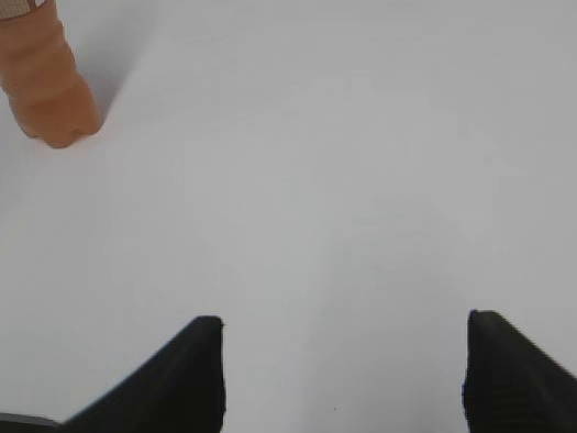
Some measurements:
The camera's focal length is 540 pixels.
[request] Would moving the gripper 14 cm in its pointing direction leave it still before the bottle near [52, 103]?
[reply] Yes.
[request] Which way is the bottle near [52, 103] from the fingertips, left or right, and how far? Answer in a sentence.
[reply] To line the gripper up with the bottle near [52, 103], it needs to move 22.0 cm to the left.
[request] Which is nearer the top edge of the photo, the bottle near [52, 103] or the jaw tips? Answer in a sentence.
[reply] The bottle near [52, 103] is nearer the top of the photo than the jaw tips.
